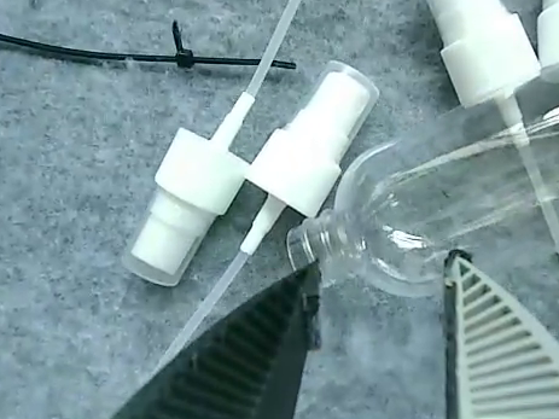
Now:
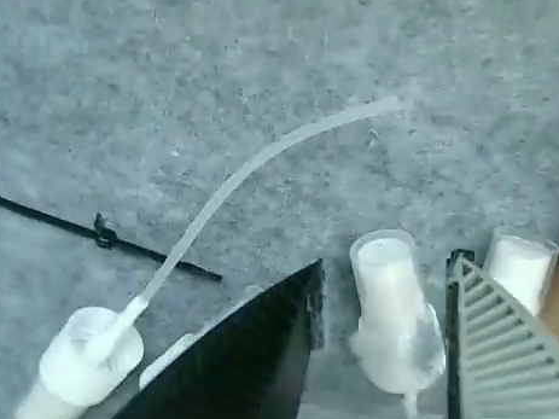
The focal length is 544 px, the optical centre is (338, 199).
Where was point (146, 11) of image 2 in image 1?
out of view
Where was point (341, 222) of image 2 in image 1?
out of view
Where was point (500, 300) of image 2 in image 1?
on the gripper
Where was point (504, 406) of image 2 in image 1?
on the gripper
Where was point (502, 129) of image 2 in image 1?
out of view
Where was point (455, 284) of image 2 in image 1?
on the gripper
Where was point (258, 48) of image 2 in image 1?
out of view
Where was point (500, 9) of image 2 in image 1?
out of view
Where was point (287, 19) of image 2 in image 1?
out of view
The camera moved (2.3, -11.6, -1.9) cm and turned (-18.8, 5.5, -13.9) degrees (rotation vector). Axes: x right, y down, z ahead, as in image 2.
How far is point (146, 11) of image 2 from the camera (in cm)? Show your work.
Match in image 1: out of view, so can't triangulate
Depth by eye ≈ 14.7 cm
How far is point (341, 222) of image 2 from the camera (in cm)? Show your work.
Match in image 1: out of view, so can't triangulate
Depth by eye ≈ 15.9 cm
